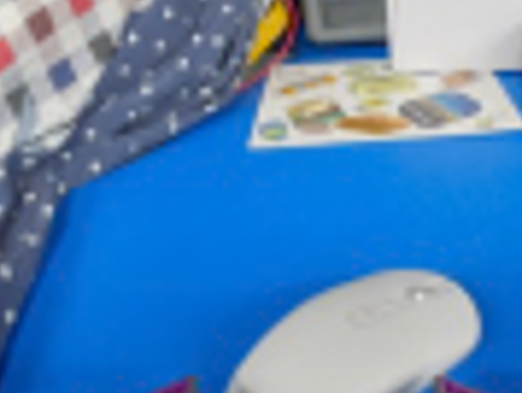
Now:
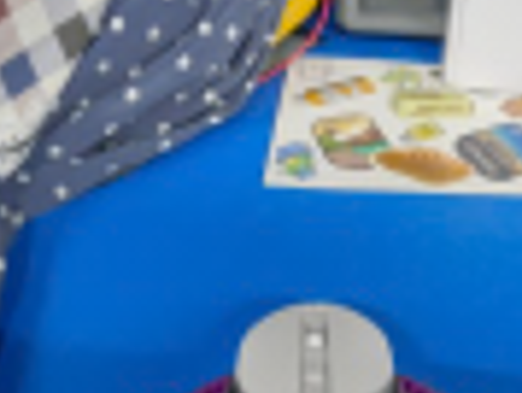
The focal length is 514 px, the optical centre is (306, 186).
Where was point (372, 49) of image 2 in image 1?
[336, 55]
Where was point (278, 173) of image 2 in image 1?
[260, 139]
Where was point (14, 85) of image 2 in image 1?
[60, 82]
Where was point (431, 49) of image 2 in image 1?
[382, 49]
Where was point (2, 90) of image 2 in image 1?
[51, 86]
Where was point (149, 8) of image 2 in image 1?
[155, 27]
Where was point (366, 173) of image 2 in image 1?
[326, 134]
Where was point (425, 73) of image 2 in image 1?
[378, 66]
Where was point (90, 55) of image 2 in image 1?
[114, 62]
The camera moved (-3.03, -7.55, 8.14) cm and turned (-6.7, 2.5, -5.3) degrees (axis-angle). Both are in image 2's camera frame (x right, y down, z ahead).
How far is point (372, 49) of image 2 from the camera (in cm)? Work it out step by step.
Match in image 1: (336, 55)
Lens distortion: small
Without the rotation = (336, 55) rotated by (6.7, -2.5, 5.3) degrees = (329, -8)
Disparity in y = -8 - 49 = -57 px
Pixels from centre = -8 - 186 = -194 px
Depth = (focal length * move down - pixels from centre * move ahead) / disparity = (514 * (-7.55) - (-194) * 8.14) / (-57) = (-3880.7 - (-1579.16)) / (-57) = -2301.54 / (-57) = 40.4 cm
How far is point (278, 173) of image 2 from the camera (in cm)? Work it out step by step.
Match in image 1: (260, 139)
Lens distortion: small
Without the rotation = (260, 139) rotated by (6.7, -2.5, 5.3) degrees = (244, 72)
Disparity in y = 72 - 173 = -101 px
Pixels from centre = 72 - 186 = -114 px
Depth = (focal length * move down - pixels from centre * move ahead) / disparity = (514 * (-7.55) - (-114) * 8.14) / (-101) = (-3880.7 - (-927.96)) / (-101) = -2952.74 / (-101) = 29.2 cm
